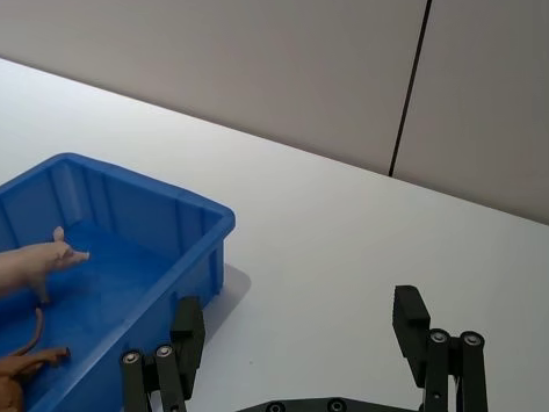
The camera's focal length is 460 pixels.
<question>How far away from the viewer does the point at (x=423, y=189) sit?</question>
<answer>~50.7 cm</answer>
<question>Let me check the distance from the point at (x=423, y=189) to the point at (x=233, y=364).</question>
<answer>~29.7 cm</answer>
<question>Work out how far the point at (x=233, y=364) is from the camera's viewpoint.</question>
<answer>~32.2 cm</answer>
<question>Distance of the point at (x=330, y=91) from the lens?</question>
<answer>~51.3 cm</answer>
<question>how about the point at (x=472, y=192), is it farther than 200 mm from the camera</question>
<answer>Yep</answer>
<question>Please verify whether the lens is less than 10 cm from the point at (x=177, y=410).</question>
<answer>Nope</answer>
